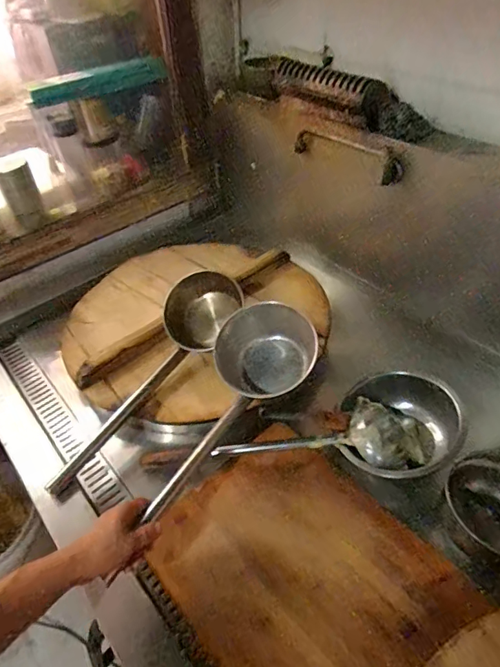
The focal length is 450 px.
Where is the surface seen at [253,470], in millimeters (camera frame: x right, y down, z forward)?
(6, 228, 766)

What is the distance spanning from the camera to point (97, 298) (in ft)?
3.524

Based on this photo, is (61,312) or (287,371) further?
(61,312)

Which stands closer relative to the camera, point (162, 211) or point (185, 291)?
point (185, 291)

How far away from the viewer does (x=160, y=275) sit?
119.0 centimetres

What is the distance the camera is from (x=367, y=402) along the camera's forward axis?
2.635ft

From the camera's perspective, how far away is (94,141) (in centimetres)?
119.4

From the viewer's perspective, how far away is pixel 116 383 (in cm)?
88.8

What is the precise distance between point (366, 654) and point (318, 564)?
0.121 meters

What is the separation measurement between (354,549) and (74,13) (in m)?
1.370

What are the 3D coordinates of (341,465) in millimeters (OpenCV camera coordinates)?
(148, 213, 744)

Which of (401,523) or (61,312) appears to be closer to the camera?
(401,523)

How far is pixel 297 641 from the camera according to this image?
0.618 metres

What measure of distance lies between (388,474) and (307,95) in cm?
77.4

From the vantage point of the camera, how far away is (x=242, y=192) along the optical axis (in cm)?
131.2

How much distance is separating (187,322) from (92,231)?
1.556 ft

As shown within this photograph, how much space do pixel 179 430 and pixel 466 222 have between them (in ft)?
2.217

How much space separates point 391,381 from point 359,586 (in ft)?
1.120

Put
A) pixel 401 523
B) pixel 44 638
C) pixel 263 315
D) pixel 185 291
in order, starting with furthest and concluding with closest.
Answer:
pixel 44 638
pixel 185 291
pixel 263 315
pixel 401 523

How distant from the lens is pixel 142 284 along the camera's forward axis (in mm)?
1164

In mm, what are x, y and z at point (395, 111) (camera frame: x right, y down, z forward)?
(271, -416, 838)

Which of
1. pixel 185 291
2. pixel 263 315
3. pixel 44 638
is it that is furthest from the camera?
pixel 44 638

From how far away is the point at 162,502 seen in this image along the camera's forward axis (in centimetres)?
64.7
